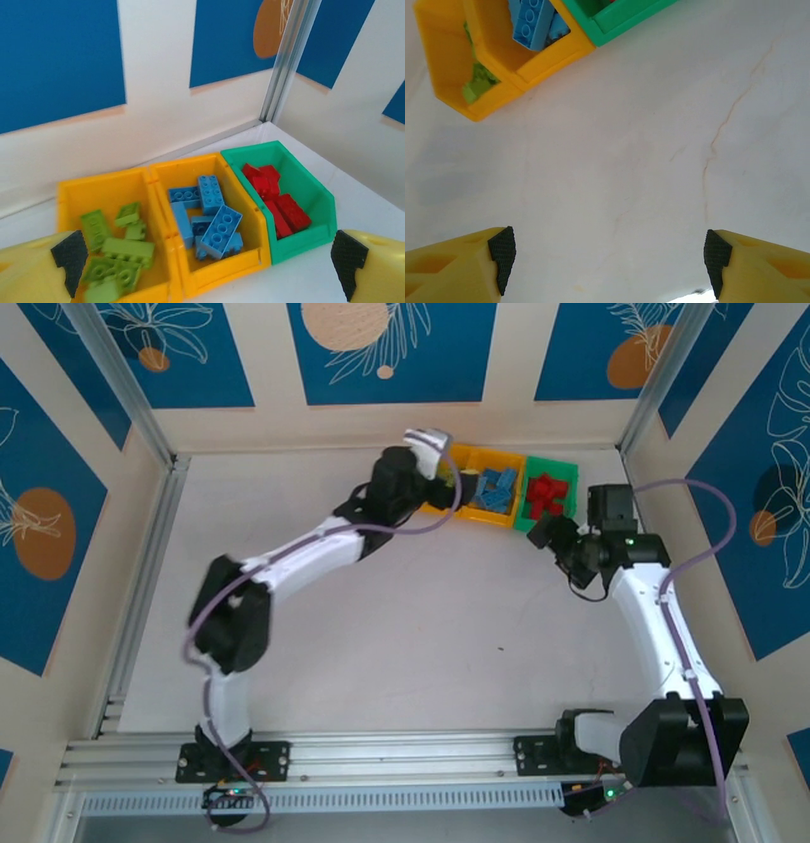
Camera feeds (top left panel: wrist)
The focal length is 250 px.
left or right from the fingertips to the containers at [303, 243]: right
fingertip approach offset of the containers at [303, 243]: 7.4 inches
